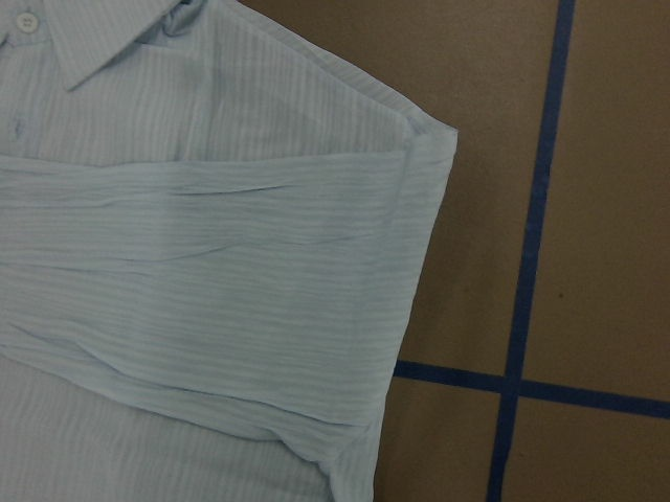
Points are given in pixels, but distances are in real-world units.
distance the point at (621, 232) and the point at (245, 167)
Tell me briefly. Approximately 22.8 centimetres.
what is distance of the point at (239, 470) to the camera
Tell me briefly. Roughly 28.1 centimetres from the viewpoint.
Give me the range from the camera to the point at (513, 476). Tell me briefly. 27.8 centimetres or so.
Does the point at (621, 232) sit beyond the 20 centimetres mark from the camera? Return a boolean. true
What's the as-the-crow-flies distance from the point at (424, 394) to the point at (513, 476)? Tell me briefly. I get 6.8 centimetres.
